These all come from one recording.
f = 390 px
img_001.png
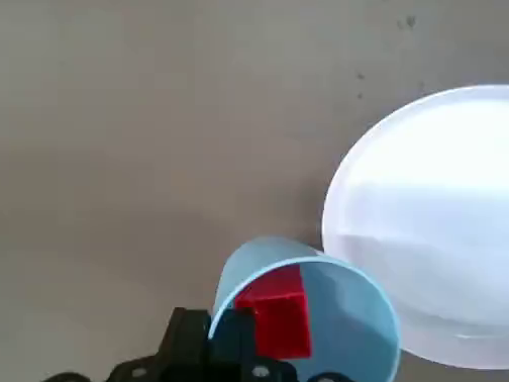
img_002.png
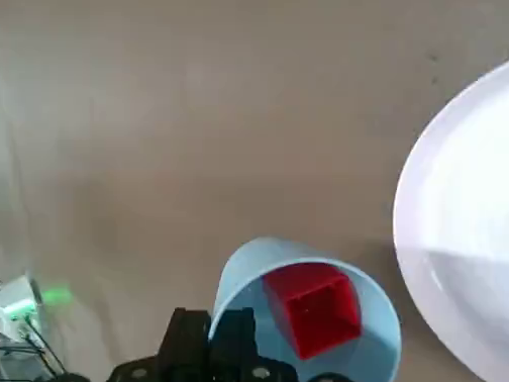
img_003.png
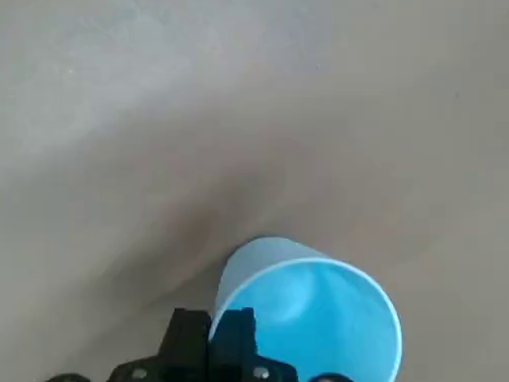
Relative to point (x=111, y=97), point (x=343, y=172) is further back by 3.5 centimeters.
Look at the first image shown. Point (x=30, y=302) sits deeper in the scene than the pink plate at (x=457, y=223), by 17.0 centimeters.
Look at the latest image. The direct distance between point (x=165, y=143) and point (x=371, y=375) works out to 14.5 centimeters.
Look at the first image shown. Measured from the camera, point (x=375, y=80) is 26.3 centimeters away.
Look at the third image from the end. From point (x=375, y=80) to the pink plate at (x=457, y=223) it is 10.6 centimeters.
